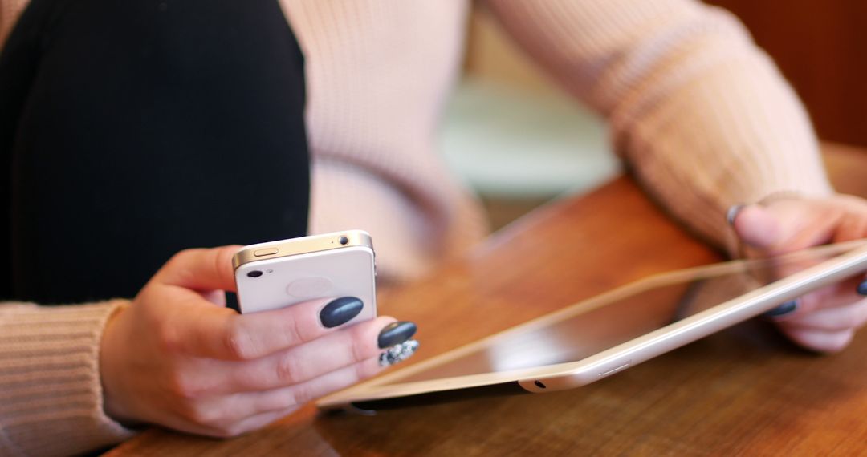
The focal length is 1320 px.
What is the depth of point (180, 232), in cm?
67.6
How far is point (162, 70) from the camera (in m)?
0.667
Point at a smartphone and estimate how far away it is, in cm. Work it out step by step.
Position in the image: (307, 272)
Opposite edges: (236, 277), (375, 267)
Span in pixels = √((375 - 236)² + (277 - 267)²) = 139 px
True span ≈ 5.8 cm
Distance = focal length × true span / span in pixels = 1320 × 5.8 / 139 = 55.1 cm
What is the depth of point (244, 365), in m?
0.597
